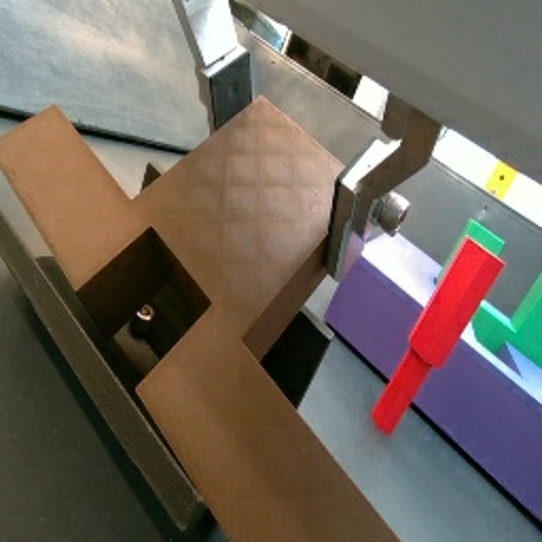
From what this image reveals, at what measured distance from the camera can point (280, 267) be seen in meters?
0.11

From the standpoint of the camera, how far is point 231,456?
0.286ft

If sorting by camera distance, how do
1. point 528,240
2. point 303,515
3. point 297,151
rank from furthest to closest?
point 528,240
point 297,151
point 303,515

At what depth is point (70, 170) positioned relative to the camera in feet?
0.41

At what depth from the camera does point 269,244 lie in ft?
0.38

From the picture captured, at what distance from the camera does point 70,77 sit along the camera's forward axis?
0.29 meters

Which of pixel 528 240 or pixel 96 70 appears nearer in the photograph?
pixel 96 70

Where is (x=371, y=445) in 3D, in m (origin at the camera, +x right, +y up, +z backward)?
(0.062, -0.076, -0.191)

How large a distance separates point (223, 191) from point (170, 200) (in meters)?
0.02

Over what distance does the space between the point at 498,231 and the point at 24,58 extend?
1.896ft

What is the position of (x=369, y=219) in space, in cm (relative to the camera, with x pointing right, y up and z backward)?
(3.4, 1.3, -10.8)

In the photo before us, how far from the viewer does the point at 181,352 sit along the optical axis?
3.87 inches

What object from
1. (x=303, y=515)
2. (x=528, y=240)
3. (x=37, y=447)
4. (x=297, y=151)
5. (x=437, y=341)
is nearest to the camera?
(x=303, y=515)

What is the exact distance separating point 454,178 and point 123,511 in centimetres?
54.1

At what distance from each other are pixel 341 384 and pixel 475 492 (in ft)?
0.32

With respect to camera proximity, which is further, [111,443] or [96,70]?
[96,70]

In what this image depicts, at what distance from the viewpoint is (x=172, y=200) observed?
4.77 inches

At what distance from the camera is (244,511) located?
0.269 feet

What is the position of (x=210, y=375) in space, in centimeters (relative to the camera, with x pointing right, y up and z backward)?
(-1.6, -2.3, -9.6)

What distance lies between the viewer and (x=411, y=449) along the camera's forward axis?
0.681 ft

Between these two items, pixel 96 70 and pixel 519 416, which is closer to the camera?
pixel 519 416

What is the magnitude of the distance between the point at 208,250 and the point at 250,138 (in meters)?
0.04

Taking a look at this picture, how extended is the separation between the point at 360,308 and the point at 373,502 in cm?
11.6
